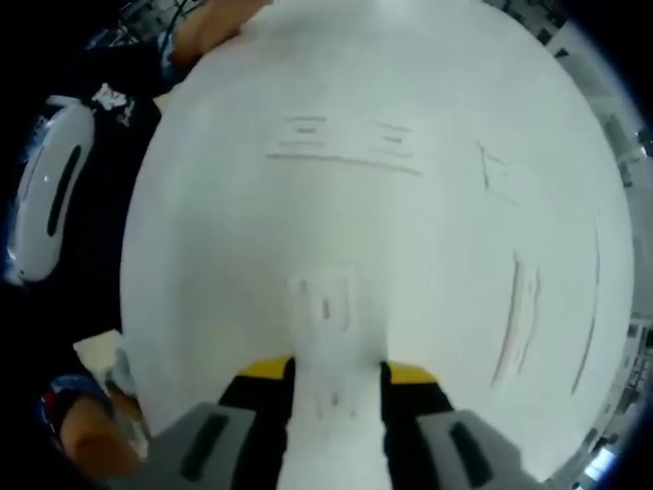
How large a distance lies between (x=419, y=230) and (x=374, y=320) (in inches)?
2.40

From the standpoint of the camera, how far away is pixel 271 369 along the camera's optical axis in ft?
0.30

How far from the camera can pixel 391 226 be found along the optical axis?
124mm

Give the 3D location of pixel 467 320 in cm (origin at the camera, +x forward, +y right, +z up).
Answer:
(12.1, 9.0, -4.1)

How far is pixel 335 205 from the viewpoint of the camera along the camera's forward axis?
0.412 feet

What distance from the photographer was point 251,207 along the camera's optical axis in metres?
0.13

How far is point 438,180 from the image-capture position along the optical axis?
126mm

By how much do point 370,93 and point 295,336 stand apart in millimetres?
184

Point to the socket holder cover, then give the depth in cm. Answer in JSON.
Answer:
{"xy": [327, 327], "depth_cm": 12.2}

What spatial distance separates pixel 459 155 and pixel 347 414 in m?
0.20

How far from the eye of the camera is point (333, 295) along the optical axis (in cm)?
12.3

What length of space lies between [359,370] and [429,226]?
3.92 inches

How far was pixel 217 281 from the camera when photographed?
0.12m

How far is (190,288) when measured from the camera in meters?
0.12

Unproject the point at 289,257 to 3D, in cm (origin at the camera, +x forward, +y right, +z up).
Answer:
(12.4, -2.6, 0.1)
